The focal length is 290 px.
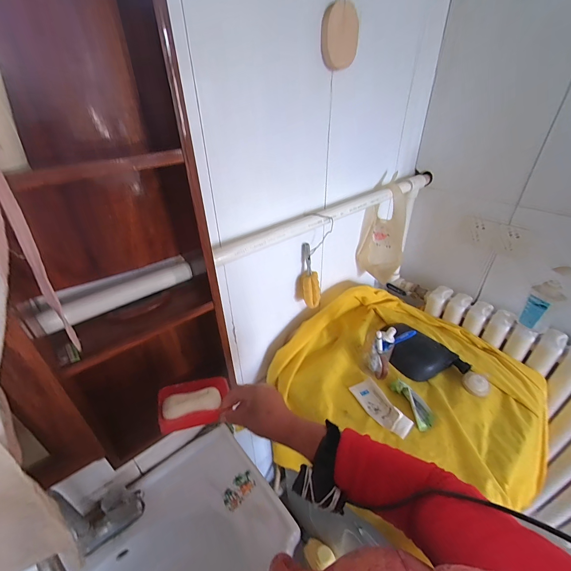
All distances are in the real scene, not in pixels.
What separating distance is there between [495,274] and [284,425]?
0.826 metres

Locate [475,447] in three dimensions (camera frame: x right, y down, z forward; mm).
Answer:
(411, 351, 630)

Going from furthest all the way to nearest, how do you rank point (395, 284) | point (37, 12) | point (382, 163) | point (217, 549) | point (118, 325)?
point (395, 284)
point (382, 163)
point (217, 549)
point (118, 325)
point (37, 12)

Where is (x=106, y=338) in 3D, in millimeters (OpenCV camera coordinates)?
(-259, 76, 421)

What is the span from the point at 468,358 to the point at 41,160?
0.977 metres

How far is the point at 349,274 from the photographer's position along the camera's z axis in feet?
3.224

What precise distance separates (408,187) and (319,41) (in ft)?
1.593

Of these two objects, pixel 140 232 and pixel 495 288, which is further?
pixel 495 288

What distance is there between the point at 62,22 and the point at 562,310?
1.147m

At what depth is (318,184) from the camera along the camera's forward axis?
70.9 cm

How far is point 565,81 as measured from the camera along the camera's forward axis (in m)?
0.641

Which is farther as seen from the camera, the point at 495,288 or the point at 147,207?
the point at 495,288

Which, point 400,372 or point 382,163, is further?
point 382,163

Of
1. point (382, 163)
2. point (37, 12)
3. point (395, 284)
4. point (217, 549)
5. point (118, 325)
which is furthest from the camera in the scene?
point (395, 284)

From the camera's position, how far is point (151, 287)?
1.572ft

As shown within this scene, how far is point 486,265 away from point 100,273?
1018mm

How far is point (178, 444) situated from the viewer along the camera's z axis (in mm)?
762

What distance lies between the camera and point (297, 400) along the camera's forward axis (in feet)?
2.382

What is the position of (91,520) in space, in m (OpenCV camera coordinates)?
(-0.396, 0.481, 0.597)

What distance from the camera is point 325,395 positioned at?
711 mm

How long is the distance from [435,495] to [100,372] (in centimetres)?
52.5

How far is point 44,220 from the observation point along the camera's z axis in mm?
377

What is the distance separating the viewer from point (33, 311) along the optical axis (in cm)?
37.5
